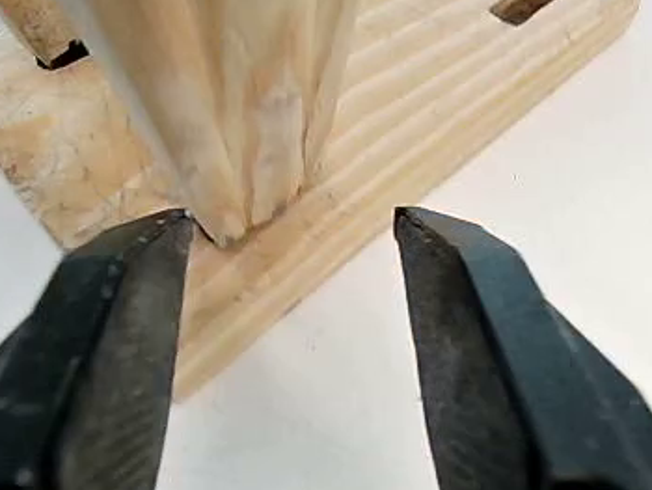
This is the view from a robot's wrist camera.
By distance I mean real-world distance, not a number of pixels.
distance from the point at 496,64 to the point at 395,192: 65 mm.
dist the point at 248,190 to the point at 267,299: 35 mm.
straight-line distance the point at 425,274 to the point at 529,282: 19 mm.
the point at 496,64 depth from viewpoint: 188 mm.
